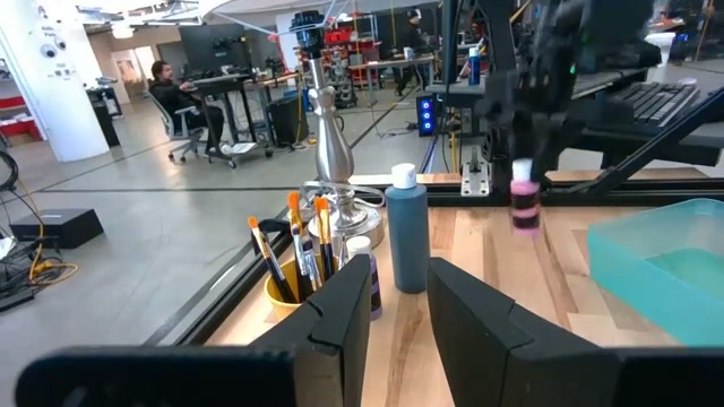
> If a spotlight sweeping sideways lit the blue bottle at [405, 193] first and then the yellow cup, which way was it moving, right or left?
left
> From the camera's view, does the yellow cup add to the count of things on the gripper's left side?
yes
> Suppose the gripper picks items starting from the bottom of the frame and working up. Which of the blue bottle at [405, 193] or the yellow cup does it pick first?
the yellow cup
